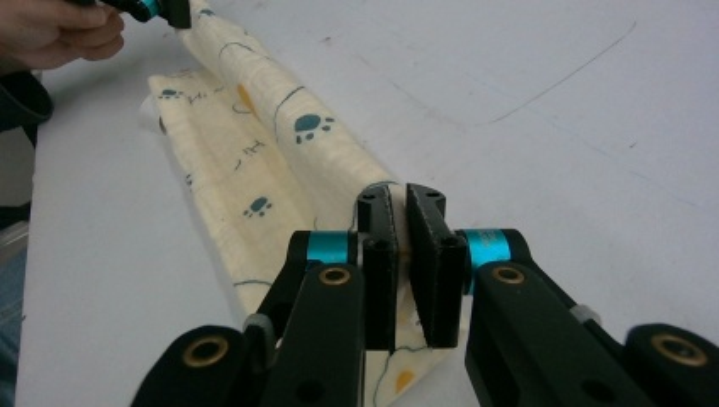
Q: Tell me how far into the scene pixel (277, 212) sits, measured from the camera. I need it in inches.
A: 8.0 in.
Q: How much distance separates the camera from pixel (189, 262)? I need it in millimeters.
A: Its depth is about 200 mm.
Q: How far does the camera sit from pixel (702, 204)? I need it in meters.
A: It's 0.147 m away.
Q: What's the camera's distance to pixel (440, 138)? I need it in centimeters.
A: Close to 20.5 cm.
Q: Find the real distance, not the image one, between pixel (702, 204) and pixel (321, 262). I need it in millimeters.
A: approx 161 mm
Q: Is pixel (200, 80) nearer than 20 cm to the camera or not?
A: no
